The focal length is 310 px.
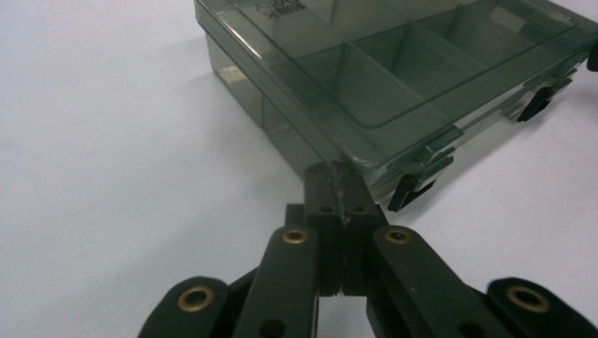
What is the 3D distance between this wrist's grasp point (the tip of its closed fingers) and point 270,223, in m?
0.035

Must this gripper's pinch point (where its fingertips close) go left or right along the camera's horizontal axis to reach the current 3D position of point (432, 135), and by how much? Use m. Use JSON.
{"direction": "right", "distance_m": 0.040}

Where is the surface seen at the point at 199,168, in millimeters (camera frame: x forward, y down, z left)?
(147, 0, 48)

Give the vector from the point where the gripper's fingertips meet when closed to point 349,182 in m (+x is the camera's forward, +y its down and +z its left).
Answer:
(-0.025, -0.004, -0.005)

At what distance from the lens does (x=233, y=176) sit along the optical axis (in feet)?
0.482

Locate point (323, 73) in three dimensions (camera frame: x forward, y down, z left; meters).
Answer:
(0.129, -0.040, -0.010)

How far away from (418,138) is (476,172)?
0.075 meters

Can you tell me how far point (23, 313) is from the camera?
0.104 metres

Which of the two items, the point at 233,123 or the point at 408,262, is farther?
the point at 233,123

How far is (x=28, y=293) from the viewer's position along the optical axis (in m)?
0.108

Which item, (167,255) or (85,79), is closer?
(167,255)

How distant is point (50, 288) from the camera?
10.9 centimetres

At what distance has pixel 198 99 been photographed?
17.5cm

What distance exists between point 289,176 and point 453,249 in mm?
81

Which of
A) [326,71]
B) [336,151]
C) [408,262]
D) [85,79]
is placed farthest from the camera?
[85,79]

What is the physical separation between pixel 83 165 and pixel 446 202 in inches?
6.85

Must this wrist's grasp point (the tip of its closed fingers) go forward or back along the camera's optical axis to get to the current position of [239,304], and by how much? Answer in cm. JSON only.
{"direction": "back", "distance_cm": 5.1}

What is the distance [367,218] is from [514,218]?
0.116 meters

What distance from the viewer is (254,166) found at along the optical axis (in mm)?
152

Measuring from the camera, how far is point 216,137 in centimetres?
16.0

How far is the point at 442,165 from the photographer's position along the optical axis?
12.7cm

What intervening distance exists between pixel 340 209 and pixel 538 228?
0.127 metres

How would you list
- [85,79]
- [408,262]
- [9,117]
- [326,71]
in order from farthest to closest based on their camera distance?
[85,79] > [9,117] > [326,71] > [408,262]

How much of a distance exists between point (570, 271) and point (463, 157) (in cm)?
6.9

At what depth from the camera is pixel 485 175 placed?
0.164 metres

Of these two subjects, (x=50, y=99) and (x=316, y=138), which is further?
(x=50, y=99)

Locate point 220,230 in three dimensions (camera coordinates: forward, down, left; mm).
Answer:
(130, 26, 33)
